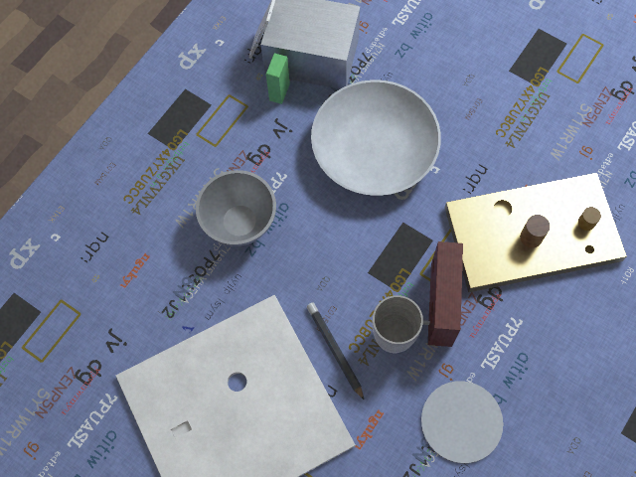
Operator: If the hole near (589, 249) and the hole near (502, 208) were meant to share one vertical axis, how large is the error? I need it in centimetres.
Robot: 11.2 cm
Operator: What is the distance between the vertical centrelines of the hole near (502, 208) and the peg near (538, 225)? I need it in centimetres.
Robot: 4.9 cm
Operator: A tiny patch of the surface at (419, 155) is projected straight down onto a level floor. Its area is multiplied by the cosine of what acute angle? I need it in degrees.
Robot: 37 deg
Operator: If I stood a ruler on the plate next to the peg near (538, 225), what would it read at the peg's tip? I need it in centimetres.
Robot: 3.7 cm
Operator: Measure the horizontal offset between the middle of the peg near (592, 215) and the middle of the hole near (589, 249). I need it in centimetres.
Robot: 3.4 cm
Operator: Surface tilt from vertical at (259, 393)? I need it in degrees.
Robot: 90 deg
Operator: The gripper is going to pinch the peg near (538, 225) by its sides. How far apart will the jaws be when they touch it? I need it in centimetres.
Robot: 2.7 cm
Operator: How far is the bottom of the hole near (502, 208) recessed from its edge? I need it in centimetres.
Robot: 0.9 cm
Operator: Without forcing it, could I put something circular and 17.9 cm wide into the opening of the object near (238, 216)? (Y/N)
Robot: N
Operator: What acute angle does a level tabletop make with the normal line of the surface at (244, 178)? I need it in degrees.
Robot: 18 deg
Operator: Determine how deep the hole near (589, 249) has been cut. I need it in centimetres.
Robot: 1.1 cm
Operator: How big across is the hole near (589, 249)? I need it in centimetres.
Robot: 1.1 cm
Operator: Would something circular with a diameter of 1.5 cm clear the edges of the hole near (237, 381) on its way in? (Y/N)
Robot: Y
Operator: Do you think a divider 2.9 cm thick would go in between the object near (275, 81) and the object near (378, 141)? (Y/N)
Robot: Y
